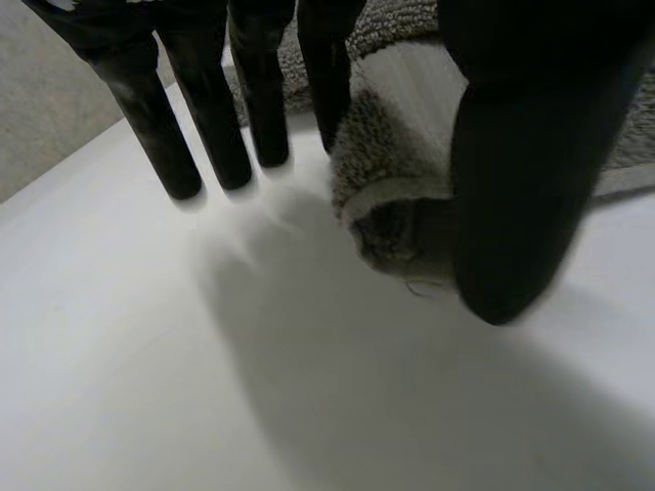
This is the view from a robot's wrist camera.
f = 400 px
pixel <8, 146> depth value ... 54.5 centimetres.
depth margin pixel <56, 221> over pixel <115, 411> ... 15.9 centimetres.
pixel <137, 153> camera range ... 40.1 centimetres.
